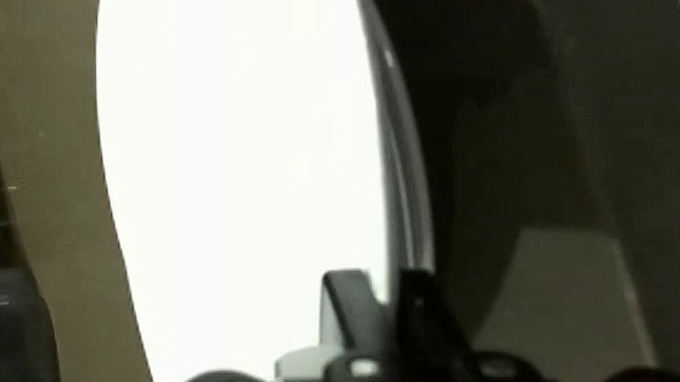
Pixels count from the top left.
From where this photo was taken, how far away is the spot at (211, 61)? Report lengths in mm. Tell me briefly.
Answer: The depth of the spot at (211, 61) is 253mm.
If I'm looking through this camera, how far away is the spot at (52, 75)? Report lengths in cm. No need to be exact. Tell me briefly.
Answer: From the lens, the spot at (52, 75) is about 46cm away.
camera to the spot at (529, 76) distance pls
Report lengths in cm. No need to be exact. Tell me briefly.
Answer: The z-distance from the camera to the spot at (529, 76) is 20cm.
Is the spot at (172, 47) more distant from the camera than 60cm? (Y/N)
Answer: N
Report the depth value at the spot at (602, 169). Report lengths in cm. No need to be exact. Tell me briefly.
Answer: In this image, the depth of the spot at (602, 169) is roughly 19cm.
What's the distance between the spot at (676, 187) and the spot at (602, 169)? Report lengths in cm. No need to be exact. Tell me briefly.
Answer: The actual distance between the spot at (676, 187) and the spot at (602, 169) is close to 2cm.
